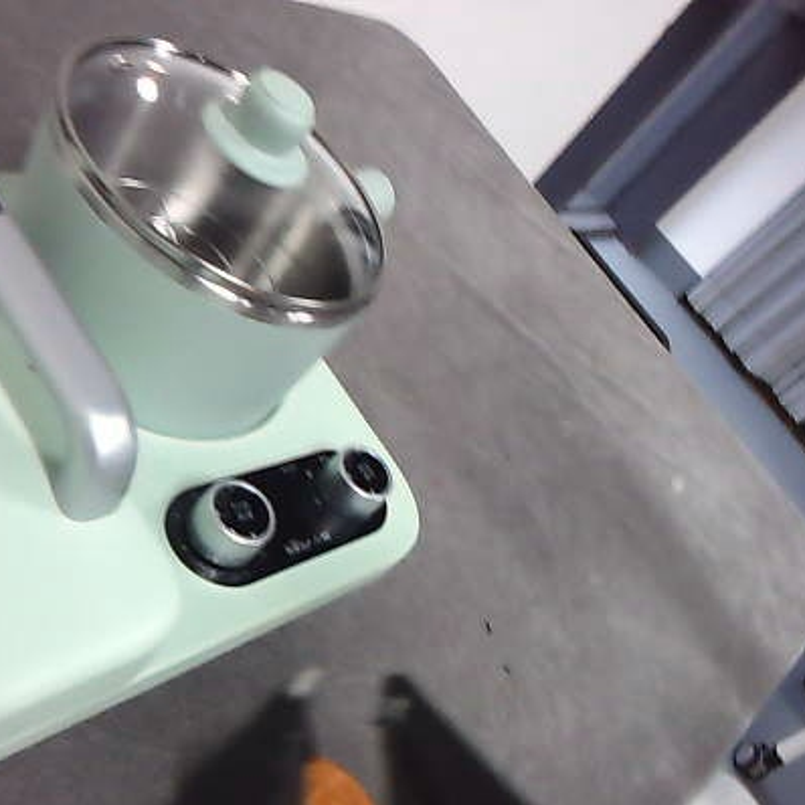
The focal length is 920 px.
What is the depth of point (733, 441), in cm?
91.3
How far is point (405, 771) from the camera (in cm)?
9.7
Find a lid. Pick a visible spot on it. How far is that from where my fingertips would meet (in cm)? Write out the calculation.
Where the fingertips would meet: pixel (354, 706), depth ≈ 12.3 cm
Lid: pixel (203, 160), depth ≈ 38.2 cm
Ahead = object depth - fingertip depth = 38.2 - 12.3 = 25.9 cm
Right of the fingertips ≈ -6.1 cm
Down from the fingertips ≈ -16.5 cm
Straight-line distance = sqrt(ahead^2 + right^2 + down^2) = sqrt(25.9^2 + (-6.1)^2 + (-16.5)^2) = 31.3 cm
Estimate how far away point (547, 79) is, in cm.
138.6
